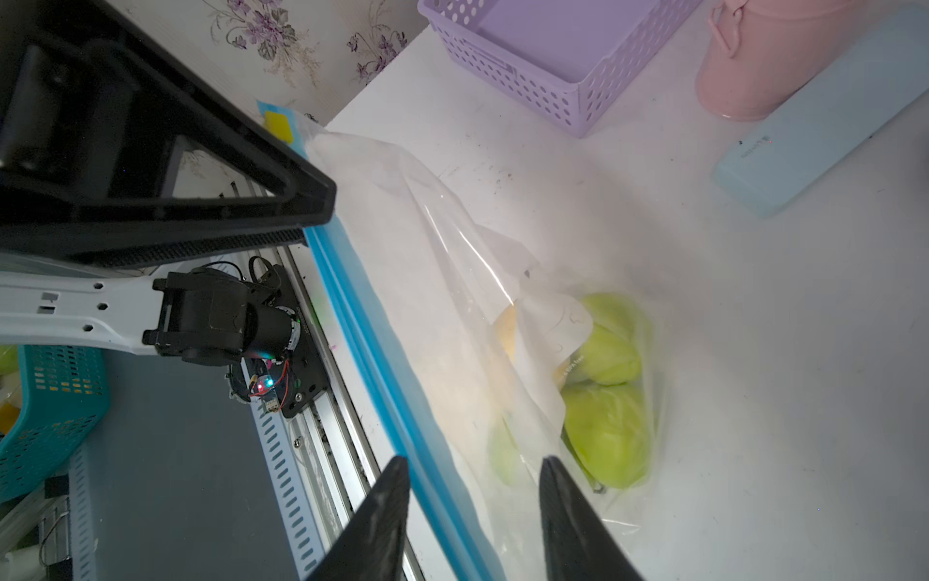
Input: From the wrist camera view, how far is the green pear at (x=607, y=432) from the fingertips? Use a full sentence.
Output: The distance separating the green pear at (x=607, y=432) from the fingertips is 0.178 m.
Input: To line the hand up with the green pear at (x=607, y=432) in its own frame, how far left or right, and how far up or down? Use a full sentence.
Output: In the tool frame, pointing the fingers straight at the green pear at (x=607, y=432) calls for a shift of 0.100 m to the right and 0.103 m down.
